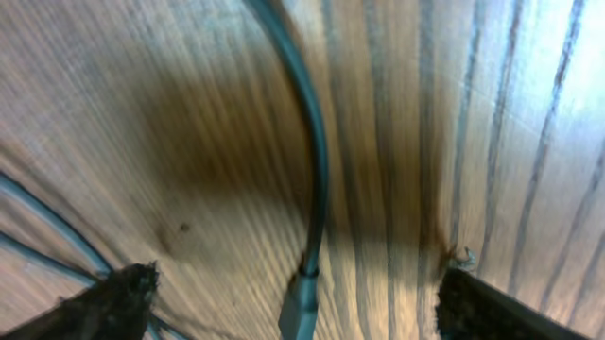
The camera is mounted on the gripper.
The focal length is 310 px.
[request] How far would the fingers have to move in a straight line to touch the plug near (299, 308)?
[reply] 0.020 meters
